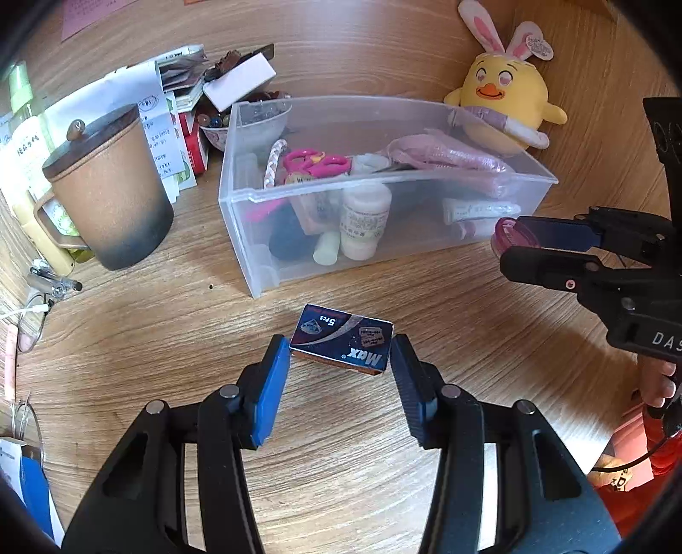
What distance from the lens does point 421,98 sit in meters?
0.353

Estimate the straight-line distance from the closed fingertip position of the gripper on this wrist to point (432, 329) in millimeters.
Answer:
62

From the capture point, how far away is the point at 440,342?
0.149m

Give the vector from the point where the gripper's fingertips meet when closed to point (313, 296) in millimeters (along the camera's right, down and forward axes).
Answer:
(-17, -21, 34)

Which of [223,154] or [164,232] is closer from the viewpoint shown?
[164,232]

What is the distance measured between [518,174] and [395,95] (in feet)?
0.955

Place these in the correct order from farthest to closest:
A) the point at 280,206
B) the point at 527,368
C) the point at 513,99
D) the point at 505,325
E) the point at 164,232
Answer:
the point at 513,99 → the point at 164,232 → the point at 505,325 → the point at 527,368 → the point at 280,206

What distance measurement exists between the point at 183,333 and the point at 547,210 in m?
0.409

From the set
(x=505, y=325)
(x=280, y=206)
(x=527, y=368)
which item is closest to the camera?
(x=280, y=206)

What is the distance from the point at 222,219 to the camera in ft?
0.671

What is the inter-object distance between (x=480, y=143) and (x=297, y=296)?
0.831 feet

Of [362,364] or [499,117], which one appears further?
[499,117]

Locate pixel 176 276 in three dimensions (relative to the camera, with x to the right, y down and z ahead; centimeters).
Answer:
(-12.2, 0.1, 16.7)

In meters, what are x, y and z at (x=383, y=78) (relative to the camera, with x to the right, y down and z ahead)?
(0.064, -0.297, 0.309)

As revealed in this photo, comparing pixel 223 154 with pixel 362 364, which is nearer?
pixel 362 364

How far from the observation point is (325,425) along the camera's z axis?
0.118m

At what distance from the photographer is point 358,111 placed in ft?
0.746

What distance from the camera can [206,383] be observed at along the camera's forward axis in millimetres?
125

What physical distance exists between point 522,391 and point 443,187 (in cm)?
13.9

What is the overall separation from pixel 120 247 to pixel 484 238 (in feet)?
0.984

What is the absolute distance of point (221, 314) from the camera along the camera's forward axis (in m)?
0.152

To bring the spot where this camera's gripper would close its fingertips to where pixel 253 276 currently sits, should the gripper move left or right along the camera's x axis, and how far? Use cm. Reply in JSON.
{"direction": "left", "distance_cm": 5.0}

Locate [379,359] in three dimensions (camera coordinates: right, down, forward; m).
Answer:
(0.018, 0.039, 0.116)

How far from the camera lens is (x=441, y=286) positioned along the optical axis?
0.175 metres

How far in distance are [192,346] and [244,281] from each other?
2.21 inches

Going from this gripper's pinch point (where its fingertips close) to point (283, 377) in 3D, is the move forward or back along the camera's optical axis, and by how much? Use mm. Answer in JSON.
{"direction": "back", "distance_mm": 30}

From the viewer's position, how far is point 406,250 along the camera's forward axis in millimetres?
182
